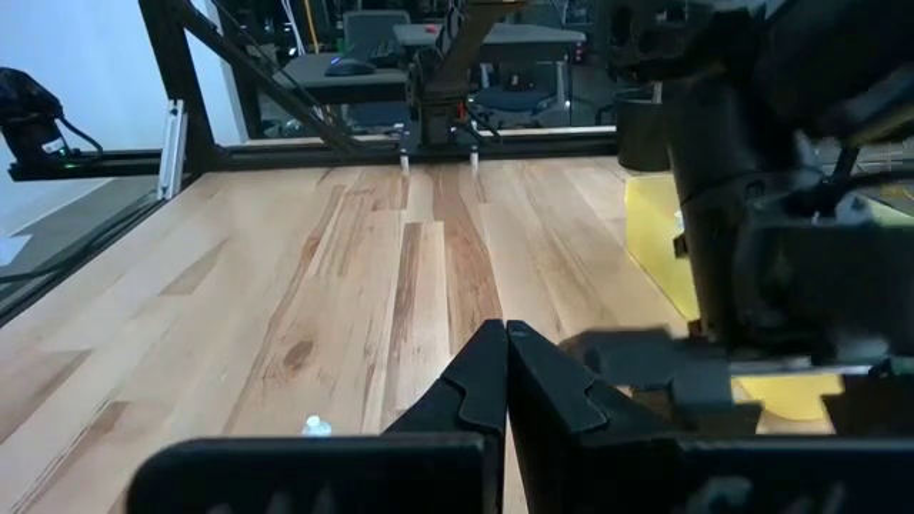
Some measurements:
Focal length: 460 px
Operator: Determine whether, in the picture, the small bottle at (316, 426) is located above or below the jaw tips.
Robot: Below.
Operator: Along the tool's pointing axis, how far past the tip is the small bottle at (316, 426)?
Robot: 13.1 centimetres.
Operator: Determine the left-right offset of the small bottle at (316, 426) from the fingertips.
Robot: Left 10.0 centimetres.
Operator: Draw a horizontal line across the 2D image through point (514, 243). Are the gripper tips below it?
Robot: Yes.
